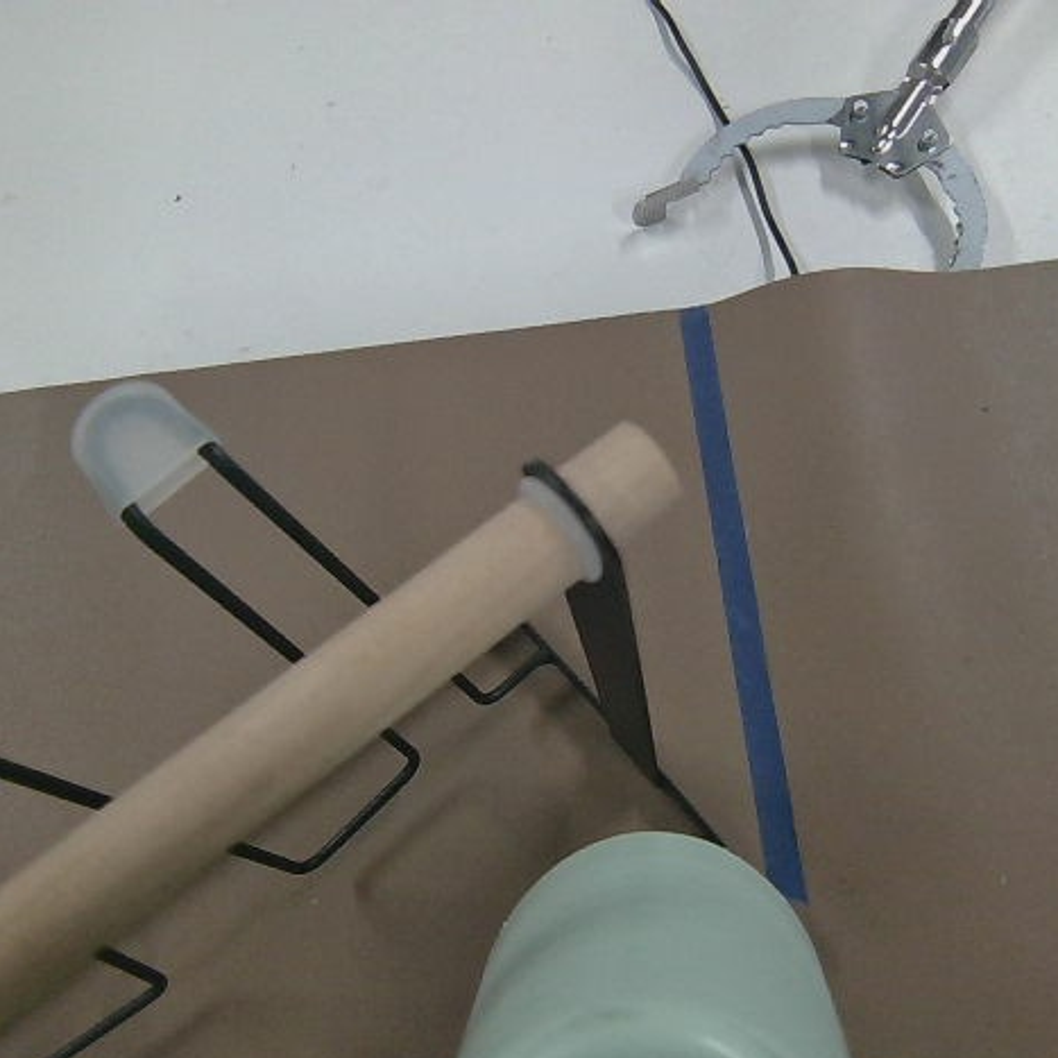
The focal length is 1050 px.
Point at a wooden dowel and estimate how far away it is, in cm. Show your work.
Location: (259, 746)
Opposite edges: (175, 753), (242, 840)
Apparent size = √((242 − 175)² + (840 − 753)²) = 110 px
Physical size ≈ 1.3 cm
Depth = focal length × physical size / apparent size = 1050 × 1.3 / 110 = 12.4 cm
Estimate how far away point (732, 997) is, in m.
0.15
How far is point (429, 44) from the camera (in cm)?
56.8
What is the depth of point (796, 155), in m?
0.52
